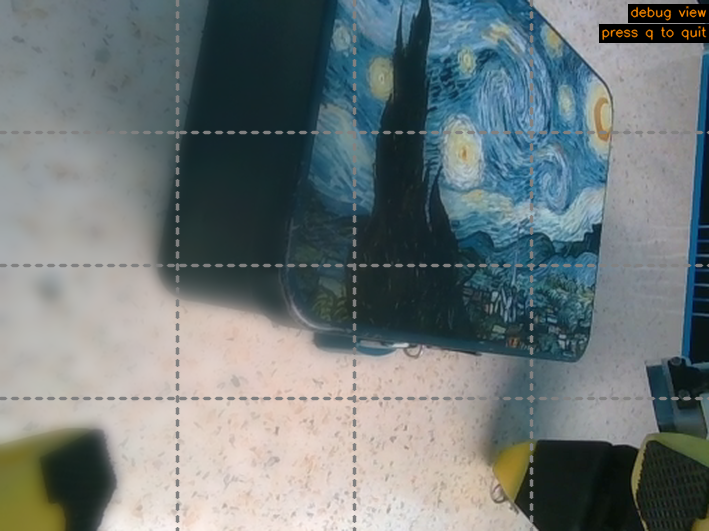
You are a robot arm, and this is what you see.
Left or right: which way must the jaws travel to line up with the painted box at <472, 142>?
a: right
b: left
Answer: a
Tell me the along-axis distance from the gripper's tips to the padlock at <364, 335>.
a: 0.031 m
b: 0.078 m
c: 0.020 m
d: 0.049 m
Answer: d
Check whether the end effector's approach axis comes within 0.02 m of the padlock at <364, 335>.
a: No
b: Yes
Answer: b
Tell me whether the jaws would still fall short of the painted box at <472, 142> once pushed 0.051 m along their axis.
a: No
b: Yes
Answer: b
